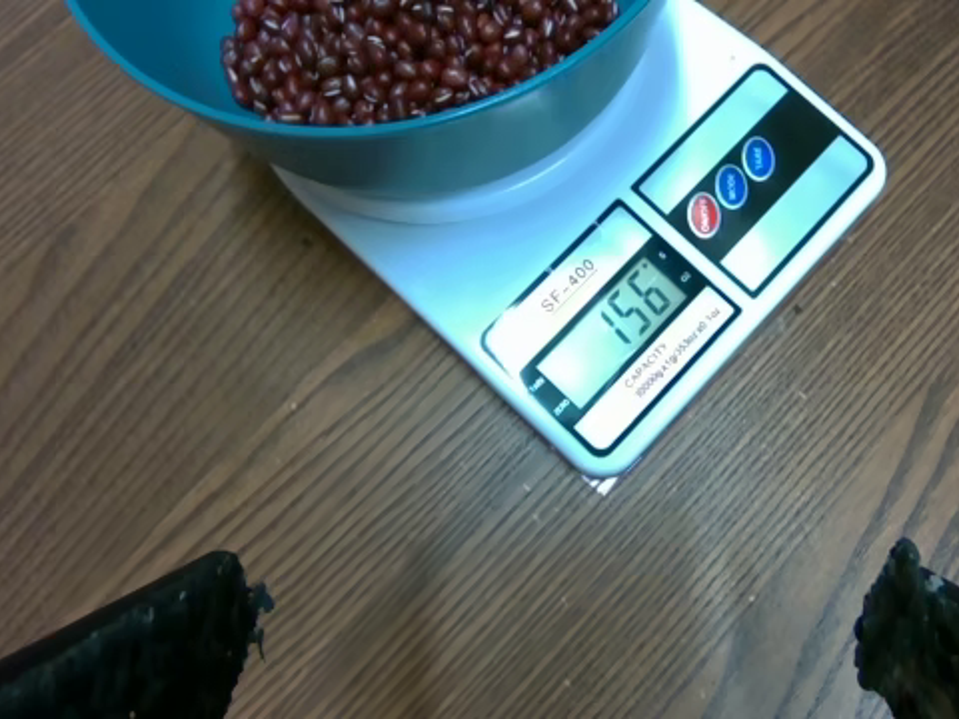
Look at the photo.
Query: Suppose the robot wants the display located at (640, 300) dead centre in its view. Should it rotate the camera left or right?
Result: Right
Query: Should the camera swing left or right to bring the display toward the centre of the view?
Result: Right
